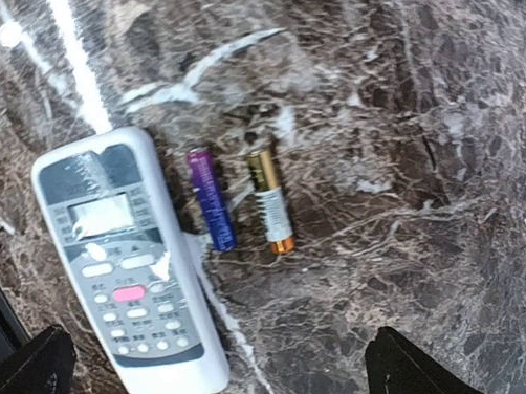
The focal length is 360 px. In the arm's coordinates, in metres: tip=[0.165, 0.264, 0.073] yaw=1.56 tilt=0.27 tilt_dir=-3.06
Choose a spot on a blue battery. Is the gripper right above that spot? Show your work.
Blue battery: pixel (201, 168)
Spot straight below the gripper: (226, 262)
Error right in the image ≈ -0.009 m
Error up in the image ≈ 0.044 m
Image right, in the arm's axes = (cos(yaw), sin(yaw)) = (cos(1.56), sin(1.56)) = (0.011, 1.000)
Image up, in the arm's axes = (-sin(yaw), cos(yaw)) = (-1.000, 0.011)
Move = error right * image right + error up * image up = -0.009 * (0.011, 1.000) + 0.044 * (-1.000, 0.011) = (-0.044, -0.009) m
Goal = tip + move = (0.165, 0.264) + (-0.044, -0.009) = (0.121, 0.255) m
Length of the move = sqrt((-0.044)^2 + (-0.009)^2) = 0.045 m
Lined up (within 0.02 m)? 0.045 >= 0.02, so no
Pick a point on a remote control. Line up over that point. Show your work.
Remote control: pixel (103, 199)
Spot straight below the gripper: (226, 262)
Error right in the image ≈ -0.047 m
Error up in the image ≈ 0.032 m
Image right, in the arm's axes = (cos(yaw), sin(yaw)) = (cos(1.56), sin(1.56)) = (0.011, 1.000)
Image up, in the arm's axes = (-sin(yaw), cos(yaw)) = (-1.000, 0.011)
Move = error right * image right + error up * image up = -0.047 * (0.011, 1.000) + 0.032 * (-1.000, 0.011) = (-0.033, -0.047) m
Goal = tip + move = (0.165, 0.264) + (-0.033, -0.047) = (0.132, 0.217) m
Length of the move = sqrt((-0.033)^2 + (-0.047)^2) = 0.057 m
Lined up to begin with (within 0.02 m)? 0.057 >= 0.02, so no
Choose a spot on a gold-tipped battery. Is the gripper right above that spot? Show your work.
Gold-tipped battery: pixel (259, 160)
Spot straight below the gripper: (226, 262)
Error right in the image ≈ 0.014 m
Error up in the image ≈ 0.046 m
Image right, in the arm's axes = (cos(yaw), sin(yaw)) = (cos(1.56), sin(1.56)) = (0.011, 1.000)
Image up, in the arm's axes = (-sin(yaw), cos(yaw)) = (-1.000, 0.011)
Move = error right * image right + error up * image up = 0.014 * (0.011, 1.000) + 0.046 * (-1.000, 0.011) = (-0.046, 0.015) m
Goal = tip + move = (0.165, 0.264) + (-0.046, 0.015) = (0.119, 0.279) m
Length of the move = sqrt((-0.046)^2 + 0.015^2) = 0.048 m
Lined up (within 0.02 m)? 0.048 >= 0.02, so no
